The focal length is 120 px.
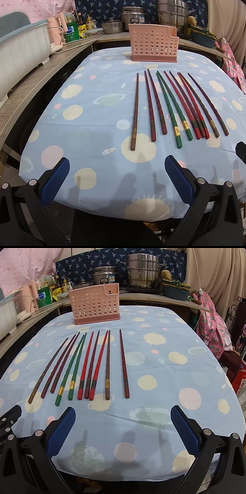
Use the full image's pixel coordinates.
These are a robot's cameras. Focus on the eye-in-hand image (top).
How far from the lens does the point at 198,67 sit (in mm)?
360

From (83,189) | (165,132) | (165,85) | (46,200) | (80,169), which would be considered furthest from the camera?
(165,85)

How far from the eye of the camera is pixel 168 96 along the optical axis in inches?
9.92

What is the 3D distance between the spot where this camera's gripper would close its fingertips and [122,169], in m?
0.04

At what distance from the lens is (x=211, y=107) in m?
0.22

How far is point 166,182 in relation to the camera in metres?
0.14

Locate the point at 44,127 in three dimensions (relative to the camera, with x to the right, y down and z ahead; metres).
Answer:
(-0.174, 0.011, 0.218)

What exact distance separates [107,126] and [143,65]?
0.28 meters

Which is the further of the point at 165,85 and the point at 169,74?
the point at 169,74

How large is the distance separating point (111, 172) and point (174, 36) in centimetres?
50.9

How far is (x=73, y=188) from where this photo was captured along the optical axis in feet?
0.46

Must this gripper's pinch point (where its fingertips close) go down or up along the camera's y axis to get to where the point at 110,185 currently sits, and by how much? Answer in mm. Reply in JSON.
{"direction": "down", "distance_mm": 52}

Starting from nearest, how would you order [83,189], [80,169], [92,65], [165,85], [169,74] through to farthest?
1. [83,189]
2. [80,169]
3. [165,85]
4. [169,74]
5. [92,65]

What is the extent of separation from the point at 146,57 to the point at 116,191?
1.412ft

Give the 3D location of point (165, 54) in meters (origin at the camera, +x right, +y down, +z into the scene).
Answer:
(0.163, -0.258, 0.365)

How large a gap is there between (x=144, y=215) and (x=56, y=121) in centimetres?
24.4

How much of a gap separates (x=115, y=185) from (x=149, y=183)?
1.87 inches

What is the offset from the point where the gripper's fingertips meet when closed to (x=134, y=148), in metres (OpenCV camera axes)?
(0.026, 0.005, 0.047)

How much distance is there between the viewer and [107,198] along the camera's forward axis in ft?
0.43

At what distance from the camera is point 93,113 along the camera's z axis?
0.23 meters

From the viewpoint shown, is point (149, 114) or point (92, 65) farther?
point (92, 65)

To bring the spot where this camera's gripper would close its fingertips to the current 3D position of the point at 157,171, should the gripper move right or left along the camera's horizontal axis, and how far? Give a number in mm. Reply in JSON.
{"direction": "right", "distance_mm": 58}

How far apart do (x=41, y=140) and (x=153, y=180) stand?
22.1 cm

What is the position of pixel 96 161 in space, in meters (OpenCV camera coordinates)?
(-0.039, 0.059, 0.168)

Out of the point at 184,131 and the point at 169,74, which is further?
the point at 169,74

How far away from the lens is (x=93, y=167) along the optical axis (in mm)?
162

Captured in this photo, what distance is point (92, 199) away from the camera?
13.2 cm
